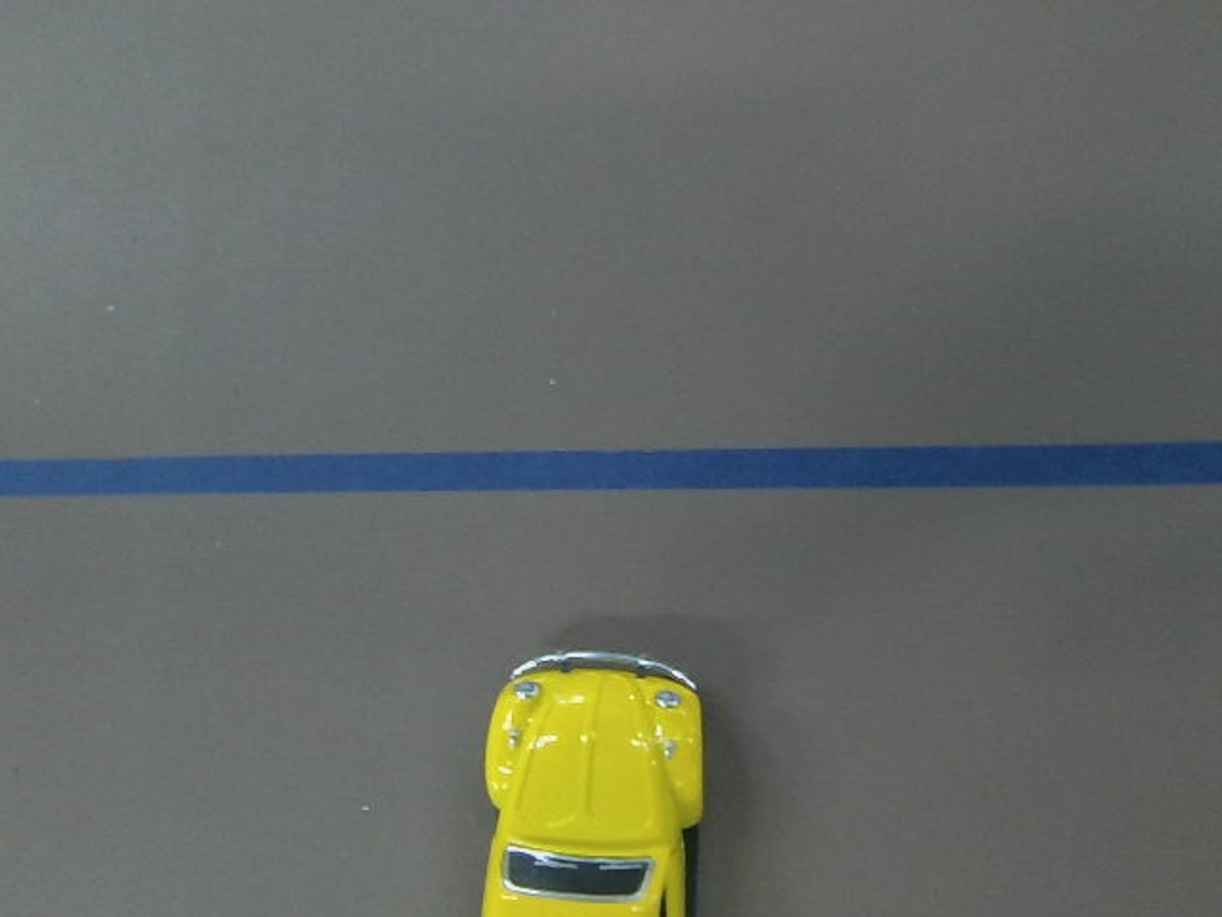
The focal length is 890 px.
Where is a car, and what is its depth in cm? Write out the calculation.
Pixel: (596, 734)
Endpoints: (487, 784), (701, 784)
Span in the image = 701 - 487 = 214 px
Actual span: about 4.6 cm
Depth = focal length * actual span / span in the image = 890 * 4.6 / 214 = 19.1 cm
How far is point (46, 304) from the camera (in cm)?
24.4
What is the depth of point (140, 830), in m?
0.219
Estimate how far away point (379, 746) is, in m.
0.216
